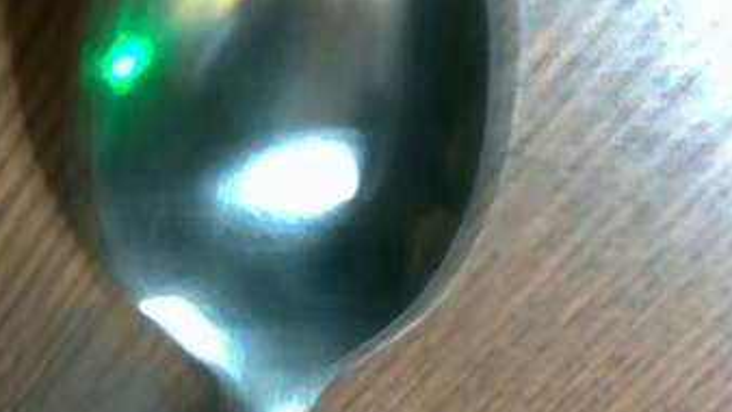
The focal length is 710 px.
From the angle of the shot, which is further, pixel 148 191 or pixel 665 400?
pixel 665 400

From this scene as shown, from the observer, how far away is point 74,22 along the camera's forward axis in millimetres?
72

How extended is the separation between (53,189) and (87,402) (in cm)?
3.0

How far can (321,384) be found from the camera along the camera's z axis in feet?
0.30

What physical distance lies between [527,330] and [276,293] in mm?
33

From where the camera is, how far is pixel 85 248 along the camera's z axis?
82 millimetres

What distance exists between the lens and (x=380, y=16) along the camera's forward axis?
3.04 inches

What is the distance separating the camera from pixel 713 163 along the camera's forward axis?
3.59 inches

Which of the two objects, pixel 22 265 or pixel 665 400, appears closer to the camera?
pixel 22 265

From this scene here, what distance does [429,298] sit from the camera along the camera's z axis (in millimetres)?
90

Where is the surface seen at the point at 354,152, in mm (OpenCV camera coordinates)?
(-2, -6, 82)

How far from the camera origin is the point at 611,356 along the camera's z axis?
3.89 inches

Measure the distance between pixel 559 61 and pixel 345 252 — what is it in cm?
3.2

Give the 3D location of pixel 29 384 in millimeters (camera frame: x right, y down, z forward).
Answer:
(-44, 24, 86)

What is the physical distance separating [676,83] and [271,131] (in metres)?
0.05

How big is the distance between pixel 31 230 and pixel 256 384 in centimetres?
3.5

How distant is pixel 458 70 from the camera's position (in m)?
0.08

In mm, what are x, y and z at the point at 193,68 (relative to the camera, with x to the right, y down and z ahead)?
(-19, -15, 76)

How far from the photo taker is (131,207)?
3.13 inches

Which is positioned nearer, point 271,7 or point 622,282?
point 271,7
